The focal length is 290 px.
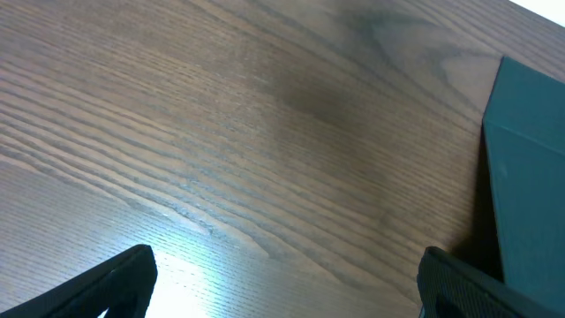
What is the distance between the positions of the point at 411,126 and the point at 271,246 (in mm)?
186

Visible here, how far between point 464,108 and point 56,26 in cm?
40.7

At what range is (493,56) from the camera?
310 millimetres

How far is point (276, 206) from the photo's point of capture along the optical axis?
0.895ft

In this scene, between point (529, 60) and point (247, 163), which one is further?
point (529, 60)

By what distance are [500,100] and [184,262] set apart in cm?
36.5

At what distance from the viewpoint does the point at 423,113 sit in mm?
297

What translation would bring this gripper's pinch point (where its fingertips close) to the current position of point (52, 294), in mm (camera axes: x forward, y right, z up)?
(-34, -50, 4)

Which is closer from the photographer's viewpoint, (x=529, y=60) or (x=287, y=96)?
(x=287, y=96)

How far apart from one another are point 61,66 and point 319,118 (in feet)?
0.791

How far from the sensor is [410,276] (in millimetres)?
285

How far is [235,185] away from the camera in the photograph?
0.269 metres

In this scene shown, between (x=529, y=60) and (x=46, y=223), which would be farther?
(x=529, y=60)

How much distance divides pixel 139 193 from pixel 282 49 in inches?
7.54

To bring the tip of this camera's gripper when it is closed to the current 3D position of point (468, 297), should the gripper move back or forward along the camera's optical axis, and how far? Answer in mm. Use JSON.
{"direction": "back", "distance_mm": 25}

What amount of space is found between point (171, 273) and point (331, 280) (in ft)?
0.488

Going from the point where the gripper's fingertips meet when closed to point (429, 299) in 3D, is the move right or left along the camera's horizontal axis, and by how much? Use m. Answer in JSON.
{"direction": "right", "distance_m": 0.046}

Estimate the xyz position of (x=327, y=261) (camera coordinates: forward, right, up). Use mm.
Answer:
(276, 42, -98)

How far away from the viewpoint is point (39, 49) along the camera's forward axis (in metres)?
0.255

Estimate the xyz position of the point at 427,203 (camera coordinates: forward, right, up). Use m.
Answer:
(0.292, 0.146, -0.045)

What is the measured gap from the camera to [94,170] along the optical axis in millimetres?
254

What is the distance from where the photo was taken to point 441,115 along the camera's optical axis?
299mm

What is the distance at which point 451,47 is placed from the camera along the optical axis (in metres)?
0.305

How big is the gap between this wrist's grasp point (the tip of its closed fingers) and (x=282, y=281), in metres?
0.192

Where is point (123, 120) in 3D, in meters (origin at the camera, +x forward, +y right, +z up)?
(0.260, -0.147, 0.036)
